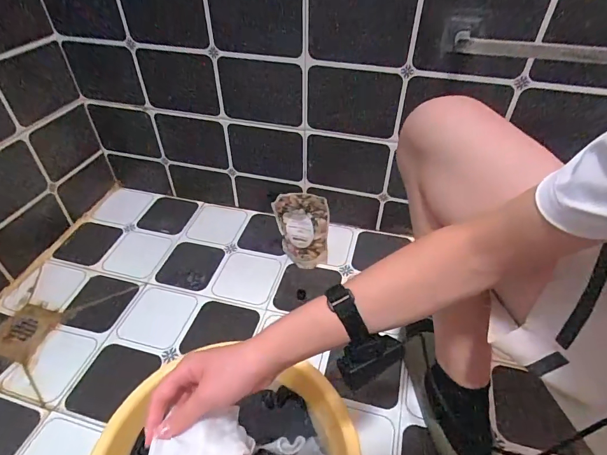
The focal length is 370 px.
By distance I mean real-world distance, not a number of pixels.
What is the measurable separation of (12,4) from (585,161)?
1.019 m

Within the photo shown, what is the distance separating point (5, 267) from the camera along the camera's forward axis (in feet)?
2.803

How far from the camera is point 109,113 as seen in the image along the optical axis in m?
0.954

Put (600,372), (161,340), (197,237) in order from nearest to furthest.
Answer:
(600,372) < (161,340) < (197,237)

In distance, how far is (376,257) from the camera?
98.7 cm

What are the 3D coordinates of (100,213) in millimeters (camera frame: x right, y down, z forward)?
(-564, -40, 1025)

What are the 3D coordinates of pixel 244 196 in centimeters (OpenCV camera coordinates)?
(-16.4, -8.8, 103.0)

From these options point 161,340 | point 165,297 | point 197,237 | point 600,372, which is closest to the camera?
point 600,372

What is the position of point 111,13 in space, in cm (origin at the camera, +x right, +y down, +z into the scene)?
(-41.9, -46.7, 80.7)

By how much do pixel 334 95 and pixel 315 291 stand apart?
16.76 inches

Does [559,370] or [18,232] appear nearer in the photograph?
[559,370]

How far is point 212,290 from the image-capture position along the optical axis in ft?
2.783

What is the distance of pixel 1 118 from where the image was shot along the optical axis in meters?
0.787

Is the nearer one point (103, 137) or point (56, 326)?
point (56, 326)

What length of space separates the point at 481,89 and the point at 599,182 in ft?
1.549

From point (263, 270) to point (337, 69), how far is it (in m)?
0.475

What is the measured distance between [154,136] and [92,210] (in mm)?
277

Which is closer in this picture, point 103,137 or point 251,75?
point 251,75

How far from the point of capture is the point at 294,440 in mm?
553

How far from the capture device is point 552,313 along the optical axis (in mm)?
378

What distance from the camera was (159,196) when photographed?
1.097 m

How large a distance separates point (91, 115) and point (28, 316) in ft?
1.703

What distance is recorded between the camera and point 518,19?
0.582 m
